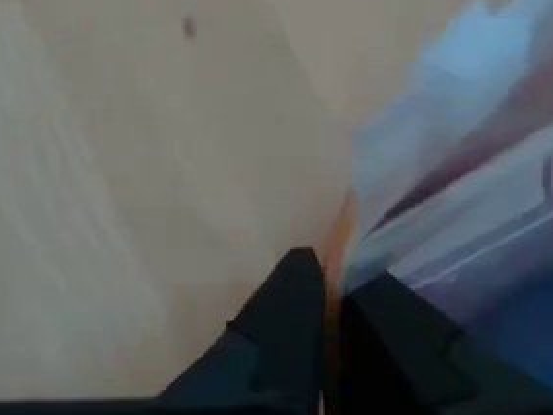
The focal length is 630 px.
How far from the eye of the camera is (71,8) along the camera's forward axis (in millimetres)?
239

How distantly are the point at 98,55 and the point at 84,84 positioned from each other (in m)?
0.013

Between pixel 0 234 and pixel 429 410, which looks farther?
pixel 0 234

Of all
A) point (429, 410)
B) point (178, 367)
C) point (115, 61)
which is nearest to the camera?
point (429, 410)

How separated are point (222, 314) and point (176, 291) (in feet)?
0.059

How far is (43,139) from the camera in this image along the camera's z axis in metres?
0.225

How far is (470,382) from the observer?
0.064m

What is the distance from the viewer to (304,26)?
25.2 cm

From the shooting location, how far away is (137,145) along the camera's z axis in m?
0.230

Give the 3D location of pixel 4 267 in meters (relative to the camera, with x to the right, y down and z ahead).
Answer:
(-0.092, 0.020, 0.213)

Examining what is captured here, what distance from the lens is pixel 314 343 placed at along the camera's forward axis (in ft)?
0.240

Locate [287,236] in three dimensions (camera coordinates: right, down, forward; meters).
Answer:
(0.004, 0.010, 0.231)

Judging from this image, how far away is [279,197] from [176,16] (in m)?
0.083

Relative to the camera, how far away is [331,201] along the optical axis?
237mm

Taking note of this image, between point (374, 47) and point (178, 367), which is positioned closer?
point (178, 367)

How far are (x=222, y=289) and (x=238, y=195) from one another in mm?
34

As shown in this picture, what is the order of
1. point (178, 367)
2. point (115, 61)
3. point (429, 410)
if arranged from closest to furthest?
1. point (429, 410)
2. point (178, 367)
3. point (115, 61)

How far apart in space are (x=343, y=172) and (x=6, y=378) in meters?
0.136

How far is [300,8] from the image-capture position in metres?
0.254

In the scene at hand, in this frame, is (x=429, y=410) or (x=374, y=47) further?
(x=374, y=47)

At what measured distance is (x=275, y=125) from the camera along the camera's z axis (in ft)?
0.788

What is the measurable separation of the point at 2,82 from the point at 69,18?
35mm

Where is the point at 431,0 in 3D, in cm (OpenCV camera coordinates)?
(6.6, -8.8, 26.5)
